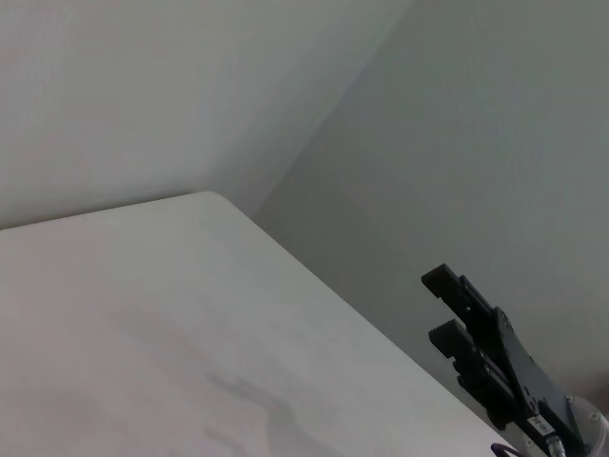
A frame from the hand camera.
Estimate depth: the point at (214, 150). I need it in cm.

71.0 cm

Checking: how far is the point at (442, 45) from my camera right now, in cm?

88.8 cm

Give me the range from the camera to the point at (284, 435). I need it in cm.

47.9 cm

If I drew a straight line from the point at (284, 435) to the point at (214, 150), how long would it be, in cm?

36.4 cm

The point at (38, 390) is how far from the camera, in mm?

366 mm

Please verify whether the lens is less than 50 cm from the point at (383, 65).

no

